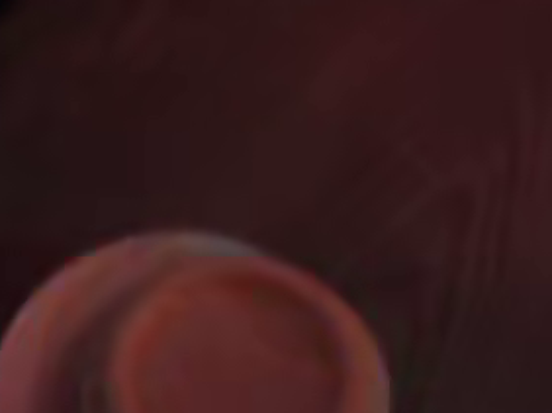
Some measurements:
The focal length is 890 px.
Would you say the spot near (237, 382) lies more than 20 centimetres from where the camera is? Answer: Nope
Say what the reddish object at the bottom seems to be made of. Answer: It may be plastic or ceramic, but the photo is too dim and blurry to be sure.
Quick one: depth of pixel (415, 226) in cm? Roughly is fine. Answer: 33
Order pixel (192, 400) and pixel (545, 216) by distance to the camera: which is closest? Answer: pixel (192, 400)
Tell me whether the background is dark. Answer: Yes, the background is dark.
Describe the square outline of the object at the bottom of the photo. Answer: The object at the bottom isn't square; its outline is round.
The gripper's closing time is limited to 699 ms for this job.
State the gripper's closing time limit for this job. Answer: The gripper's closing time limit is 699 ms.
